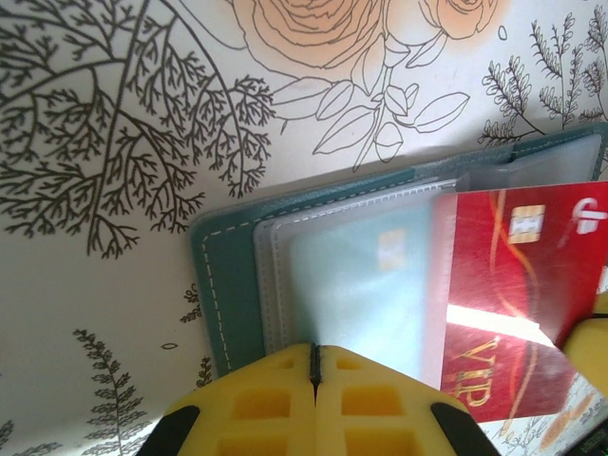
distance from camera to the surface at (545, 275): 0.11 meters.
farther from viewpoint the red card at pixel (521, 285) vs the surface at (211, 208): The red card at pixel (521, 285).
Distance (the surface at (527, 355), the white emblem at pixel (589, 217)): 0.05 meters.
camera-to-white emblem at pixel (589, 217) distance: 0.10 meters.
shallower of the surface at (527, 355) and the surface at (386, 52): The surface at (386, 52).
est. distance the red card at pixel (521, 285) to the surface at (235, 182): 0.09 meters.
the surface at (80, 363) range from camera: 0.07 meters.
